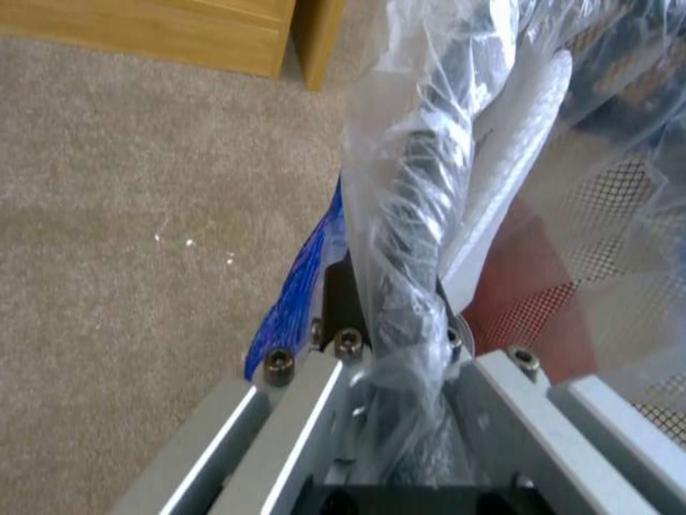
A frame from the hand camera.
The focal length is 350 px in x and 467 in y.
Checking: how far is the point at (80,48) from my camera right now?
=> 52.3 cm
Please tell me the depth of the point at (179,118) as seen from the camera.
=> 53.7 cm
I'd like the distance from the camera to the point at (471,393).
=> 8.9 cm
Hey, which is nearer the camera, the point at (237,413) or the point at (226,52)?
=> The point at (237,413)
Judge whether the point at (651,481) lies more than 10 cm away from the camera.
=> No
